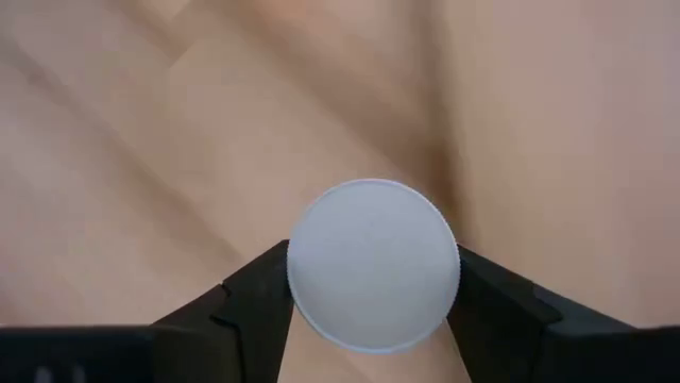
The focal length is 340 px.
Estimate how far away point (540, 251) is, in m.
0.17
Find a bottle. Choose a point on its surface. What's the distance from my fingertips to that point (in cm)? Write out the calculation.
Where the fingertips would meet: pixel (369, 252), depth ≈ 10.9 cm
Bottle: pixel (373, 264), depth ≈ 8.9 cm
Forward = object depth - fingertip depth = 8.9 - 10.9 = -2.0 cm
Right of the fingertips ≈ -0.1 cm
Down from the fingertips ≈ 0.0 cm
Straight-line distance = √(forward² + right² + down²) = √((-2.0)² + (-0.1)² + 0.0²) = 2.0 cm
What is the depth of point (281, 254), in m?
0.09
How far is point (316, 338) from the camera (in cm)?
21.3
